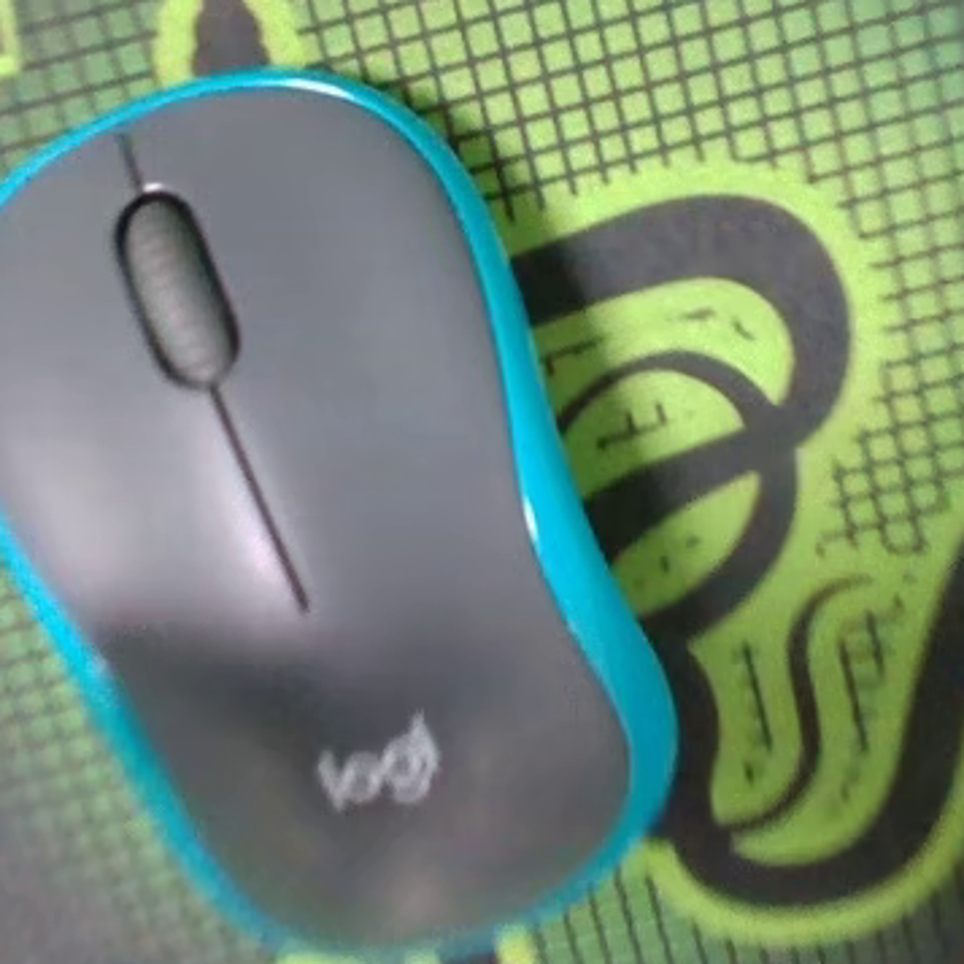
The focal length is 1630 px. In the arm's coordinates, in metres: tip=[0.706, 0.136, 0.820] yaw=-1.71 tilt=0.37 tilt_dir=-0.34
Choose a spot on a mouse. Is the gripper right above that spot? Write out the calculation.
Mouse: at (295, 533)
Going straight down, the gripper lands at: (458, 786)
Gap right in the image ≈ -0.014 m
Gap up in the image ≈ 0.023 m
Image right, in the arm's axes = (cos(yaw), sin(yaw)) = (cos(-1.71), sin(-1.71)) = (-0.139, -0.990)
Image up, in the arm's axes = (-sin(yaw), cos(yaw)) = (0.990, -0.139)
Move = gap right · image right + gap up · image up = -0.014 · (-0.139, -0.990) + 0.023 · (0.990, -0.139) = (0.025, 0.011) m
New position = tip + move = (0.706, 0.136) + (0.025, 0.011) = (0.731, 0.147) m
Distance to move = √(0.025² + 0.011²) = 0.027 m
Lined up (within 0.02 m)? 0.027 ≥ 0.02, so no
